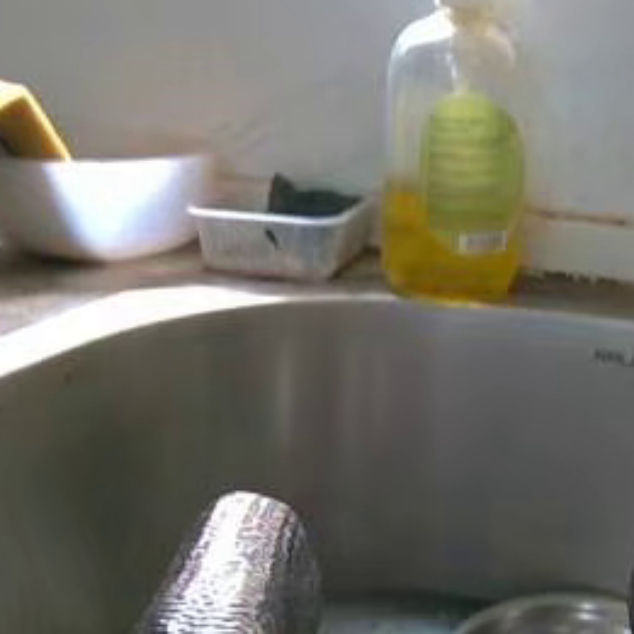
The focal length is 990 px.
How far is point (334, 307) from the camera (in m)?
0.49
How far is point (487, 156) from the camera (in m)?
0.46
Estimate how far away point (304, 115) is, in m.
0.56
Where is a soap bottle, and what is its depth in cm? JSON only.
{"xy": [453, 202], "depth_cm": 47.0}
